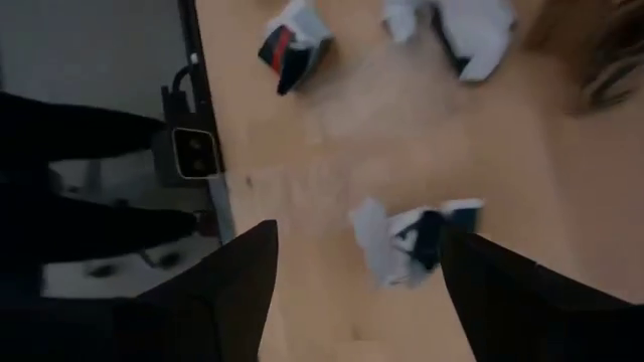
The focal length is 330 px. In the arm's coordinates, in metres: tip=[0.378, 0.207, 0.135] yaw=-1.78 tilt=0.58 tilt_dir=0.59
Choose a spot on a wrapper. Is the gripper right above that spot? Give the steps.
Wrapper: pixel (413, 239)
Where the gripper would land: (420, 214)
Offset right in the image ≈ 0.001 m
Offset up in the image ≈ -0.013 m
Image right, in the arm's axes = (cos(yaw), sin(yaw)) = (cos(-1.78), sin(-1.78)) = (-0.208, -0.978)
Image up, in the arm's axes = (-sin(yaw), cos(yaw)) = (0.978, -0.208)
Move = offset right · image right + offset up · image up = 0.001 · (-0.208, -0.978) + (-0.013) · (0.978, -0.208) = (-0.013, 0.002) m
New position = tip + move = (0.378, 0.207) + (-0.013, 0.002) = (0.365, 0.209) m
Distance to move = √((-0.013)² + 0.002²) = 0.013 m
Lined up (within 0.02 m)? 0.013 < 0.02, so yes
